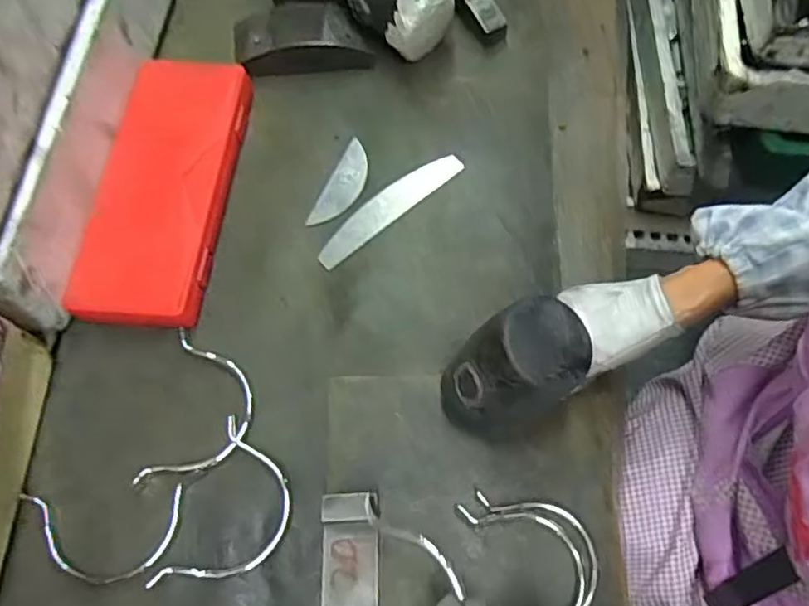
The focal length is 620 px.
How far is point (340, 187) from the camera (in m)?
0.553
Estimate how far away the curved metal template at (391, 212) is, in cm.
54.9
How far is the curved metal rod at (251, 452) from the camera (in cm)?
44.2
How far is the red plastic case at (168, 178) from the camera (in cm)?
52.1
